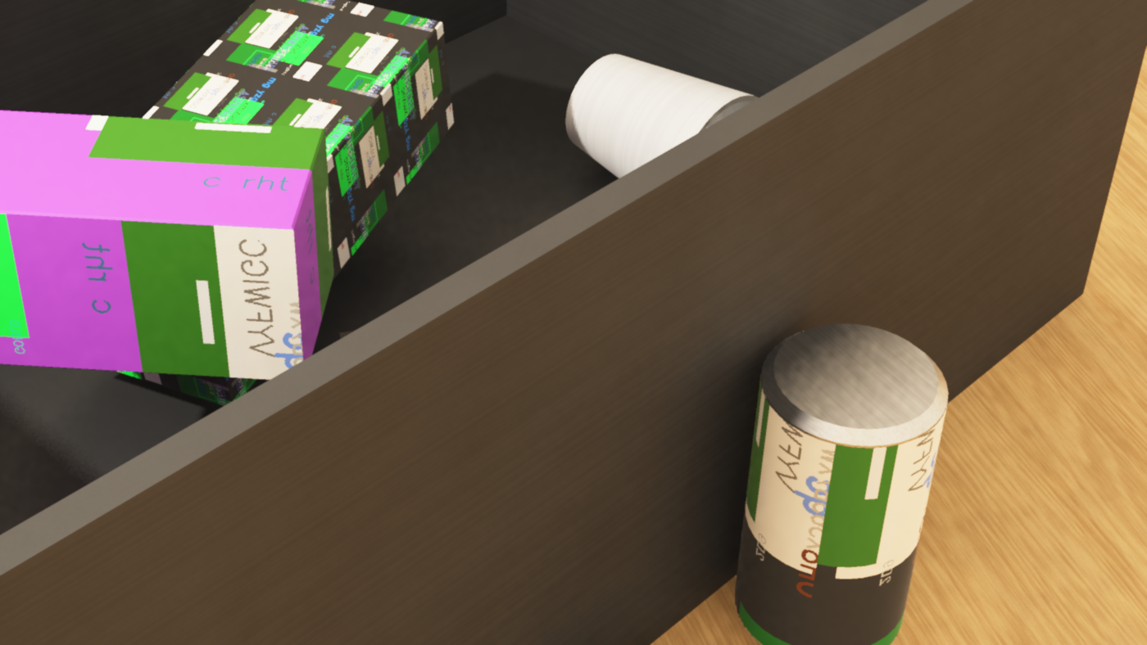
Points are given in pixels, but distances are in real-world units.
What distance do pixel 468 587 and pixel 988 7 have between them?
0.29 metres

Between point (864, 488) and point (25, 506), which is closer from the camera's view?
point (864, 488)

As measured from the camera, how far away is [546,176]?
94.2 centimetres

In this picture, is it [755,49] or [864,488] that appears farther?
[755,49]

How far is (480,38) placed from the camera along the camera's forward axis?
1.05 metres

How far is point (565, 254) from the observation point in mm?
530

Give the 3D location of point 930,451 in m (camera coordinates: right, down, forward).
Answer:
(0.125, 0.045, 0.631)

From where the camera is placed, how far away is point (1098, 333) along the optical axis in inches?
33.67

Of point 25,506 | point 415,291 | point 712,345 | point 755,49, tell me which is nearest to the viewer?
point 712,345

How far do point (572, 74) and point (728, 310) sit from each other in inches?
16.96

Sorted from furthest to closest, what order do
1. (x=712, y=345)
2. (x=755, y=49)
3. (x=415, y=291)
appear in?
(x=755, y=49), (x=415, y=291), (x=712, y=345)

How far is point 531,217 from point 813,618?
0.31m

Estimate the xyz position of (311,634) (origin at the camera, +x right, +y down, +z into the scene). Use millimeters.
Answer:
(-76, 91, 522)

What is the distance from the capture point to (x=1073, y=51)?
73.8 cm

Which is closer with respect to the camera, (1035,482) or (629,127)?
(1035,482)

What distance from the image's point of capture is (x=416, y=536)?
53.9cm

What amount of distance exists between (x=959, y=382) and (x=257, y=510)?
0.42 metres

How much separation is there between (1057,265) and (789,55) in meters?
0.18

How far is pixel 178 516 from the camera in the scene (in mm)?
454

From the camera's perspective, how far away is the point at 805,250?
0.64m

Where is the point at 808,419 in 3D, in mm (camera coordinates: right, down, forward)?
(81, 33, 618)

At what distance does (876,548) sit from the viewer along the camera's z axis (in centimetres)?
64.6

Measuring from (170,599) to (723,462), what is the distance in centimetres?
26.0
